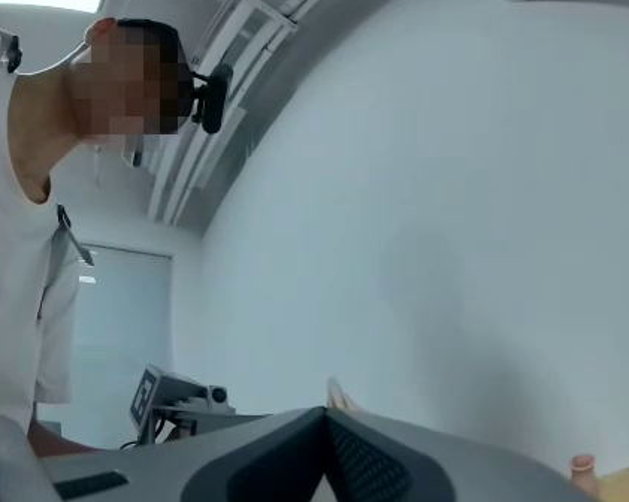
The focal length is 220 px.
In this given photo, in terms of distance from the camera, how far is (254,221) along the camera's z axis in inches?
53.70

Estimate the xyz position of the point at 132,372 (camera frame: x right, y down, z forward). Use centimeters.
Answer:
(-150.4, 91.3, 136.8)

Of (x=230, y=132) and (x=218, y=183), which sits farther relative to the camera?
(x=218, y=183)

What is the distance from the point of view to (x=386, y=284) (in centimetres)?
60.5

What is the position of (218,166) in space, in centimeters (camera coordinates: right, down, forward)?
(-93.9, -85.8, 215.5)

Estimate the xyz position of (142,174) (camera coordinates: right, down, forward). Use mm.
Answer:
(-1987, -972, 2296)

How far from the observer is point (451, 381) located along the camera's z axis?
0.402 m

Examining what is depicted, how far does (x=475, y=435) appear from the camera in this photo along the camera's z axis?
31.6cm

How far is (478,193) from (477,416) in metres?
0.517

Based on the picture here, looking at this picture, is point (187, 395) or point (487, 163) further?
point (487, 163)

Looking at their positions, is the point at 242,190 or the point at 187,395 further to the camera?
the point at 242,190

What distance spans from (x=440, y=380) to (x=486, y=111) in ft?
2.349

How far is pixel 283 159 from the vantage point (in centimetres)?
128.4

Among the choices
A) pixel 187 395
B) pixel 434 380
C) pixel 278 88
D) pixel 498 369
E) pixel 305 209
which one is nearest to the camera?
pixel 187 395

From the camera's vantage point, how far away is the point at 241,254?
1412 mm

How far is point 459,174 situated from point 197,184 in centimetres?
210.5

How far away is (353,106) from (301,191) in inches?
17.22

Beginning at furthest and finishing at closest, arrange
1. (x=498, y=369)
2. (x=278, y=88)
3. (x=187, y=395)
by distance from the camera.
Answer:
(x=278, y=88) → (x=498, y=369) → (x=187, y=395)

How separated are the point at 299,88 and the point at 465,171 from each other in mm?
1310

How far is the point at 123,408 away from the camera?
118.3 centimetres

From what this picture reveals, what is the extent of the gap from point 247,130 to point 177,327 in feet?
6.043

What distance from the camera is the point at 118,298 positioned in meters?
1.601

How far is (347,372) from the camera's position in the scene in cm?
61.5
